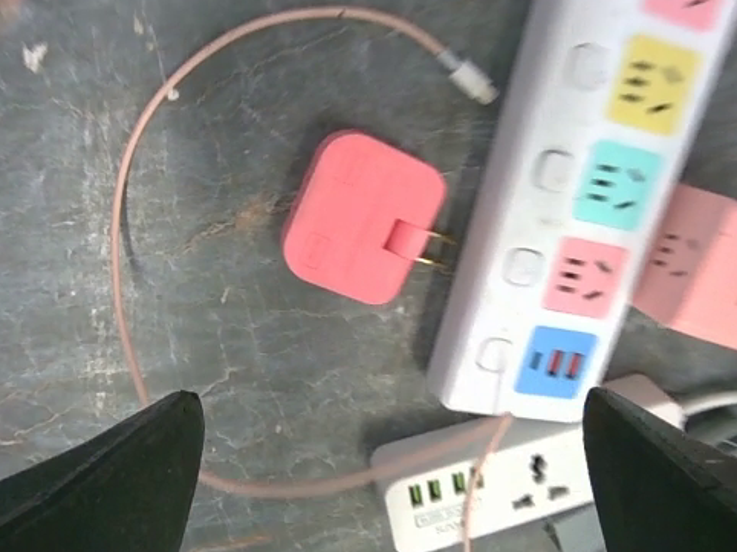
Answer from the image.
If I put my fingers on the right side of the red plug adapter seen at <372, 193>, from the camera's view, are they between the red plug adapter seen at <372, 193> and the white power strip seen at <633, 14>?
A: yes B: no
A: yes
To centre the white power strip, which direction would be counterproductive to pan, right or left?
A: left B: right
A: left
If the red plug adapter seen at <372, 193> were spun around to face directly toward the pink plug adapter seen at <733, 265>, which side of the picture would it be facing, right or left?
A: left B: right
B: right
